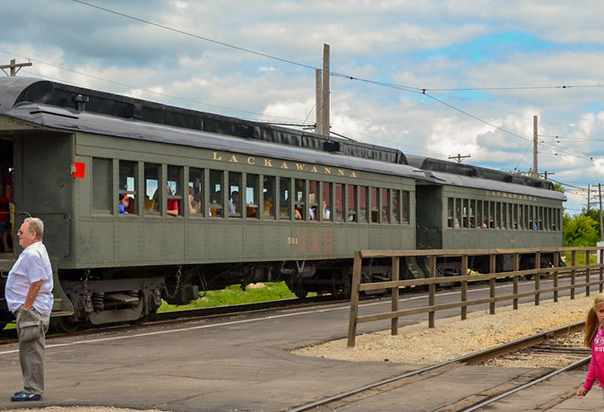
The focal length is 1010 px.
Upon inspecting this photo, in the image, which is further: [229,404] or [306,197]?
[306,197]

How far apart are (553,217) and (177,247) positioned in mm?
26779

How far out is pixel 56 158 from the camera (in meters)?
14.9

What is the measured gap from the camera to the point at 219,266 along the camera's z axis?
19.3 metres

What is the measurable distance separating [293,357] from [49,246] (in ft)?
15.1

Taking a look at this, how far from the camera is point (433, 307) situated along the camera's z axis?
1598 cm

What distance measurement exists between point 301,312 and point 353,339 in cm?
621

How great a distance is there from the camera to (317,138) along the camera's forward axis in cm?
2317

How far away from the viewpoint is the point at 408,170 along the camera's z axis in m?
27.4

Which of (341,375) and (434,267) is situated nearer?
(341,375)

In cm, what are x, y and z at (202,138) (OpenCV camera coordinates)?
(-176, -120, 1794)

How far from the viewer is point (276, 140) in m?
21.5

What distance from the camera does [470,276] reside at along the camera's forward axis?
58.0 ft

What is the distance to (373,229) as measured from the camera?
25.0 meters

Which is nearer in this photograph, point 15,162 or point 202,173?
point 15,162

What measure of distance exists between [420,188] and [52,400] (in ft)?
71.6

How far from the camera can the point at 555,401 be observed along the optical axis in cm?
937

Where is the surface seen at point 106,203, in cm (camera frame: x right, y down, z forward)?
(-305, -4, 1562)

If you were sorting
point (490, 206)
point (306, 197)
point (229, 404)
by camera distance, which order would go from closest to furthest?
point (229, 404)
point (306, 197)
point (490, 206)

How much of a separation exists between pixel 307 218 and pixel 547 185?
22.5m

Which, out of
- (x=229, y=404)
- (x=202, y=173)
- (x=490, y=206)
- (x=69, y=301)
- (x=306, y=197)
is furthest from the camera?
(x=490, y=206)

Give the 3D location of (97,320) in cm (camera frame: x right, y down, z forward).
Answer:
(-329, 184, 1608)

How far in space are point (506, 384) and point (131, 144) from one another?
310 inches
